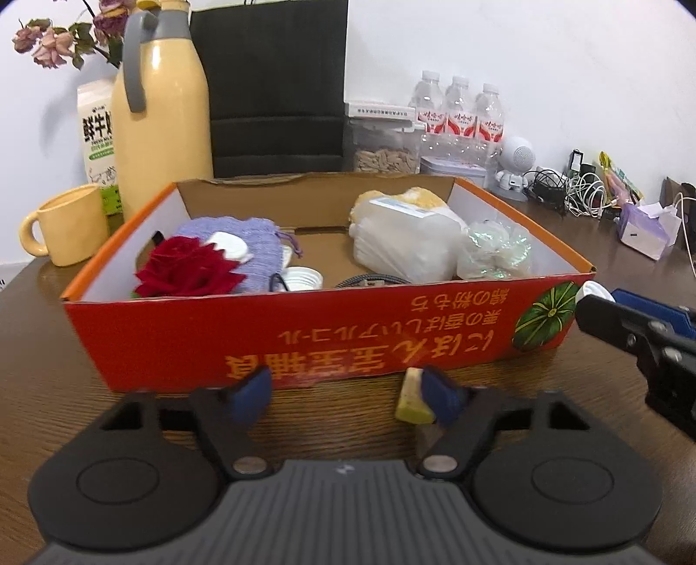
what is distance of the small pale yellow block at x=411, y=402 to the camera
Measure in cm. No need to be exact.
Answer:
16 cm.
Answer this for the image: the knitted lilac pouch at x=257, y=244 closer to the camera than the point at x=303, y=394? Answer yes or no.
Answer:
No.
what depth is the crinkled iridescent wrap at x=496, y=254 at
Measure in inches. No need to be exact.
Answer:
8 in.
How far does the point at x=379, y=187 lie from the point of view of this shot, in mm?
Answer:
347 mm.
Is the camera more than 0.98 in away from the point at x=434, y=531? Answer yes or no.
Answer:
Yes.
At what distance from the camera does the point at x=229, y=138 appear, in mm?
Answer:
441 mm.
